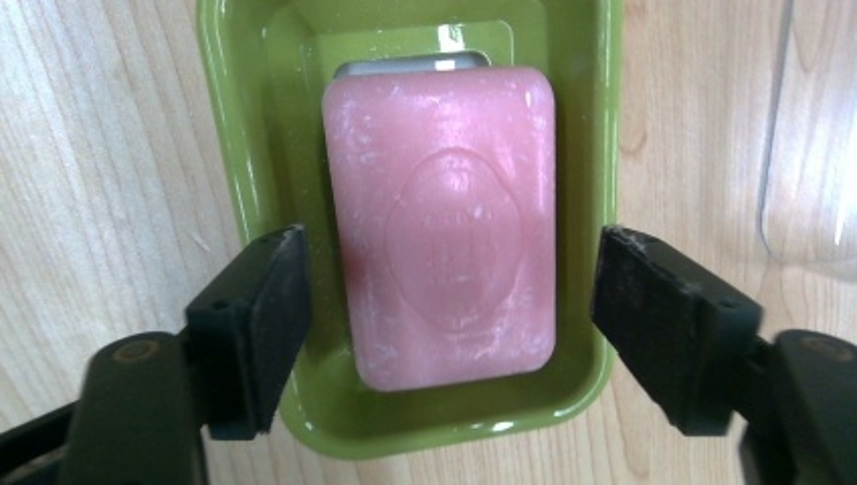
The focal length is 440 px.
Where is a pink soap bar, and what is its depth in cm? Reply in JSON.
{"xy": [439, 136], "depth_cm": 9.5}
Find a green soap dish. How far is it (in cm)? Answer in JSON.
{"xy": [277, 45], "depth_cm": 10.7}
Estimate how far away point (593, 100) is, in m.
0.11
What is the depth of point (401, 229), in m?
0.10
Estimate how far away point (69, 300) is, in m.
0.13
